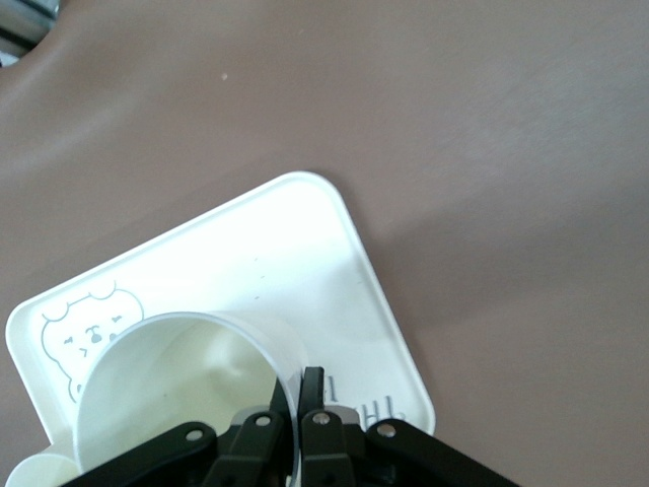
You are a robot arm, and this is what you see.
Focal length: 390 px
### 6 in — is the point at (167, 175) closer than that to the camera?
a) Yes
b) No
b

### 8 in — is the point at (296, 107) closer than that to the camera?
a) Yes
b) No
b

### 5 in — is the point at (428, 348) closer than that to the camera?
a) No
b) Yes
a

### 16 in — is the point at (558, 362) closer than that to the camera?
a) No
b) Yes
b

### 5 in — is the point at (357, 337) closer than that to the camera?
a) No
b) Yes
a

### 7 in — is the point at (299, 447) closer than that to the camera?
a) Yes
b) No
a

